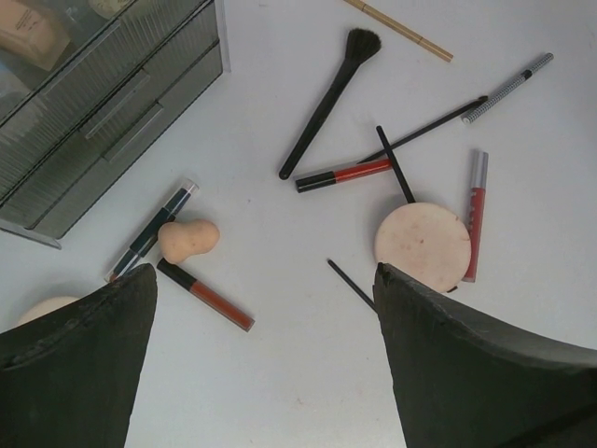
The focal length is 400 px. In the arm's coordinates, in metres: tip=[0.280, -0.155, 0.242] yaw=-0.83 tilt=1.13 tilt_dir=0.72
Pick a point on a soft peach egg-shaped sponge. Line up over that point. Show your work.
Soft peach egg-shaped sponge: at (188, 239)
Where the gripper would land: (257, 306)
Offset right in the picture ≈ -0.061 m
Offset up in the picture ≈ 0.057 m
Picture right, in the arm's axes = (cos(yaw), sin(yaw)) = (cos(-0.83), sin(-0.83)) = (0.675, -0.738)
Picture up, in the arm's axes = (-sin(yaw), cos(yaw)) = (0.738, 0.675)
Move = offset right * picture right + offset up * picture up = -0.061 * (0.675, -0.738) + 0.057 * (0.738, 0.675) = (0.001, 0.083) m
New position = tip + move = (0.280, -0.155) + (0.001, 0.083) = (0.281, -0.072) m
Length of the move = sqrt(0.001^2 + 0.083^2) = 0.083 m
Already lined up (within 0.02 m)? 0.083 >= 0.02, so no
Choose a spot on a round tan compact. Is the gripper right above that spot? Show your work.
Round tan compact: at (422, 245)
Where the gripper would land: (257, 306)
Offset right in the picture ≈ 0.152 m
Offset up in the picture ≈ 0.052 m
Picture right, in the arm's axes = (cos(yaw), sin(yaw)) = (cos(-0.83), sin(-0.83)) = (0.675, -0.738)
Picture up, in the arm's axes = (-sin(yaw), cos(yaw)) = (0.738, 0.675)
Move = offset right * picture right + offset up * picture up = 0.152 * (0.675, -0.738) + 0.052 * (0.738, 0.675) = (0.141, -0.077) m
New position = tip + move = (0.280, -0.155) + (0.141, -0.077) = (0.421, -0.232) m
Length of the move = sqrt(0.141^2 + (-0.077)^2) = 0.161 m
Lined up (within 0.02 m)? 0.161 >= 0.02, so no
